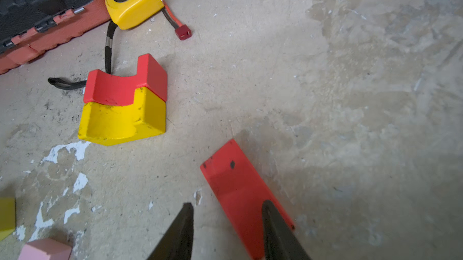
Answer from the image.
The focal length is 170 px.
[request] Scanning the photo from right to left, which object comes up first: the red block seen at (240, 189) or the yellow block seen at (110, 125)?
[reply] The red block.
[request] Reading the image from its top edge downward, does the yellow block seen at (110, 125) come after the red block seen at (240, 189)?
[reply] No.
[request] After turning the image a quarter turn counterclockwise, would the red block seen at (240, 189) sit below or above the yellow block seen at (110, 125)?
[reply] Above.
